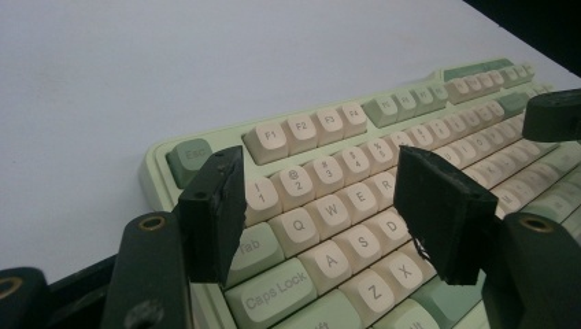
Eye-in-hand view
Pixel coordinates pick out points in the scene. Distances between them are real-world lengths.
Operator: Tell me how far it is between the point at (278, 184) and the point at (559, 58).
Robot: Estimated: 57.7 centimetres.
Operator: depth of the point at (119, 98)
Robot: 18.2 centimetres or so.
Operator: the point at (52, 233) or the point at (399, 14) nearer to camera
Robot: Going with the point at (52, 233).
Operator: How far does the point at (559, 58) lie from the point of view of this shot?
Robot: Looks like 46.7 centimetres.
